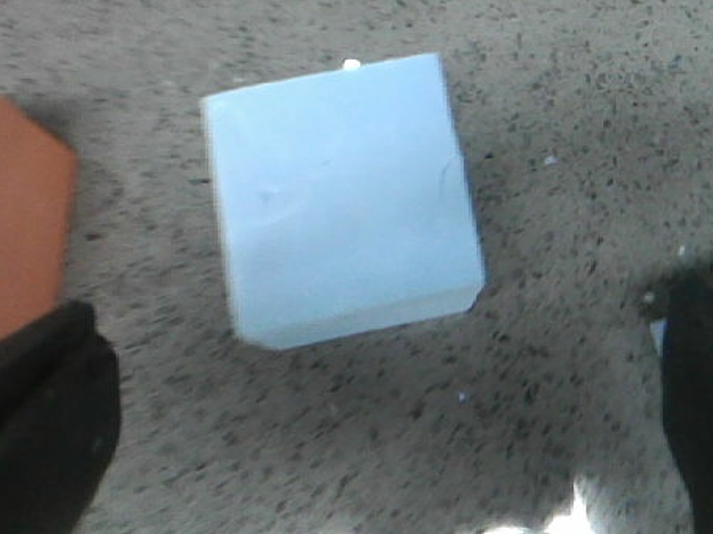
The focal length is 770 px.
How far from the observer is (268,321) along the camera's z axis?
17.6 cm

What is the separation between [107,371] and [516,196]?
0.167 meters

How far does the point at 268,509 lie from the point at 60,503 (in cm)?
14.9

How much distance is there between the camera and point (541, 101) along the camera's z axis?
0.242 metres

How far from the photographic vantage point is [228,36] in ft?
0.827

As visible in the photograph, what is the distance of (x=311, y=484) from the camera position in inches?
8.93

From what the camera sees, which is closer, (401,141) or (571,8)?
(401,141)

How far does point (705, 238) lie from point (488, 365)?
0.078m

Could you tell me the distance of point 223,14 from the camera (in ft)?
0.832

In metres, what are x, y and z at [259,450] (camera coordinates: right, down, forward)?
(-0.027, 0.052, 0.229)

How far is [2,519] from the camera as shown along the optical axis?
7.5 centimetres

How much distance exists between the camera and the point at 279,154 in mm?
183

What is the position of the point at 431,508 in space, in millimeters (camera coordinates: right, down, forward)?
(21, 68, 223)

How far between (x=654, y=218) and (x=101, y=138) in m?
0.175

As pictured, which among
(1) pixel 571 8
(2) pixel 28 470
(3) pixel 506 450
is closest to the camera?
(2) pixel 28 470

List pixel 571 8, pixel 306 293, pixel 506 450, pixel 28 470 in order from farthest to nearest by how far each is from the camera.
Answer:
pixel 571 8, pixel 506 450, pixel 306 293, pixel 28 470

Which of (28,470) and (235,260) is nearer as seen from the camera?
(28,470)

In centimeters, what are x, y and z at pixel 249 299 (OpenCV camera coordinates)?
(-2.4, 0.7, 17.7)

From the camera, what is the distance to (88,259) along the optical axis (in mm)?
242

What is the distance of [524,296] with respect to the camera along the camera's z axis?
23.2 centimetres

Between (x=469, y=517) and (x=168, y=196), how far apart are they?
13.1cm

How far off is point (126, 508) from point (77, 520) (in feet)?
0.494

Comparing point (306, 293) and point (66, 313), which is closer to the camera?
point (66, 313)
